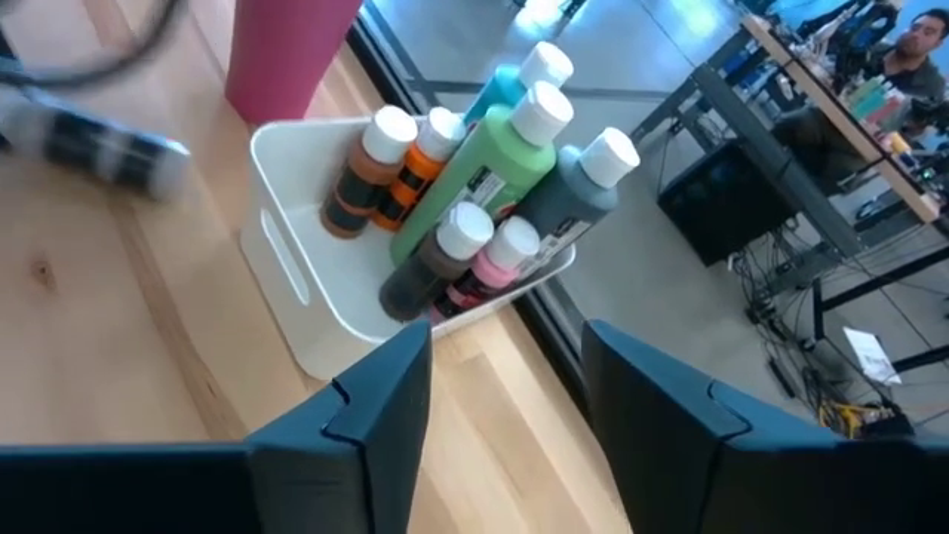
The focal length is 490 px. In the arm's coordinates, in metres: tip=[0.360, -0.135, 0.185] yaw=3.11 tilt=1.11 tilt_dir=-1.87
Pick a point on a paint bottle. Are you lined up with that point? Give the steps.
Paint bottle: at (377, 150)
Going straight down, the gripper lands at: (310, 513)
Offset right in the image ~ -0.020 m (measured in the arm's xy plane; from this camera angle, the point appears right of the landing spot)
Offset up in the image ~ 0.176 m
Image right, in the arm's axes = (cos(yaw), sin(yaw)) = (cos(3.11), sin(3.11)) = (-1.000, 0.032)
Image up, in the arm's axes = (-sin(yaw), cos(yaw)) = (-0.032, -1.000)
Move = offset right * image right + offset up * image up = -0.020 * (-1.000, 0.032) + 0.176 * (-0.032, -1.000) = (0.014, -0.177) m
New position = tip + move = (0.360, -0.135) + (0.014, -0.177) = (0.374, -0.312) m
Length of the move = sqrt(0.014**2 + (-0.177)**2) = 0.178 m
Lined up (within 0.02 m)? 0.178 >= 0.02, so no
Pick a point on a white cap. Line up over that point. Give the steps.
White cap: at (608, 157)
Going straight down, the gripper lands at: (310, 513)
Offset right in the image ~ 0.095 m
Offset up in the image ~ 0.162 m
Image right, in the arm's axes = (cos(yaw), sin(yaw)) = (cos(3.11), sin(3.11)) = (-1.000, 0.032)
Image up, in the arm's axes = (-sin(yaw), cos(yaw)) = (-0.032, -1.000)
Move = offset right * image right + offset up * image up = 0.095 * (-1.000, 0.032) + 0.162 * (-0.032, -1.000) = (-0.100, -0.159) m
New position = tip + move = (0.360, -0.135) + (-0.100, -0.159) = (0.260, -0.294) m
Length of the move = sqrt((-0.100)**2 + (-0.159)**2) = 0.188 m
Lined up already (within 0.02 m)? 0.188 >= 0.02, so no
